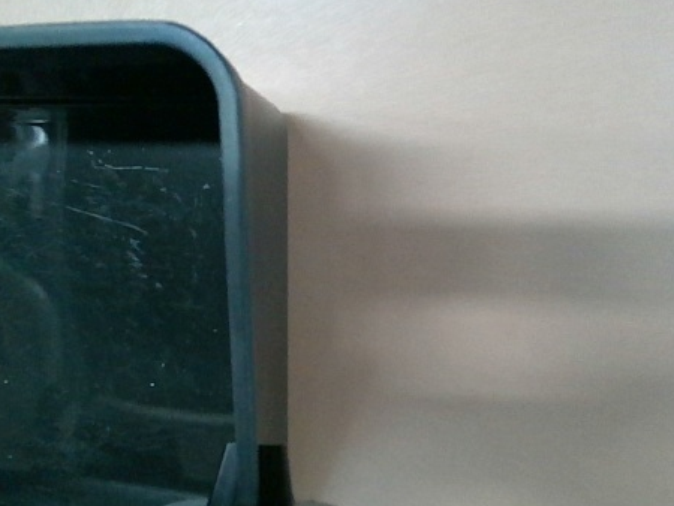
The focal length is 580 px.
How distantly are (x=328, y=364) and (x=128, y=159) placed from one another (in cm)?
11.0

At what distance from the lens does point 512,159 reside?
21.2 centimetres

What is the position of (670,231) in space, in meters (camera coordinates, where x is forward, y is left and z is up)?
(0.212, -0.118, 0.008)

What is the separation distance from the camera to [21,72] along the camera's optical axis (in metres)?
0.125

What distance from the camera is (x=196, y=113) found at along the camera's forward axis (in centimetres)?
18.4

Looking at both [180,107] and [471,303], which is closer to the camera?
[180,107]

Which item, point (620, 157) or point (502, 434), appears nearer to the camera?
point (620, 157)

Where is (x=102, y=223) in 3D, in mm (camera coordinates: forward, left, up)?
(191, 79, 10)

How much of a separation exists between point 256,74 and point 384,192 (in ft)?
0.210

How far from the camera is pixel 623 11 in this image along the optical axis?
200mm

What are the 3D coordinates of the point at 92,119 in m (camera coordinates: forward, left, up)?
(0.183, 0.079, 0.043)

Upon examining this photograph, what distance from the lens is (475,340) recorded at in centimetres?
22.6

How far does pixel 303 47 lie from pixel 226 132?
126 mm

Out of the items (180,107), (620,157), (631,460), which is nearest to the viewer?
(180,107)

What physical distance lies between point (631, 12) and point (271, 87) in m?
0.124

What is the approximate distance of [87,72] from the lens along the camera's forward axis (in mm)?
125

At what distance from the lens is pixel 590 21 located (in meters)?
0.201

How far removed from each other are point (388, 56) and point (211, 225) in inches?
3.42

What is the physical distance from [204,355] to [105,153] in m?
0.077

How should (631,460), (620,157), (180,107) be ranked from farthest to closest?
(631,460) > (620,157) > (180,107)

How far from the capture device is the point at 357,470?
0.792 ft

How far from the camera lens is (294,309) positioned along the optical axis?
22.9cm

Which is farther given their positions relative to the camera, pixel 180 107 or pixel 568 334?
pixel 568 334
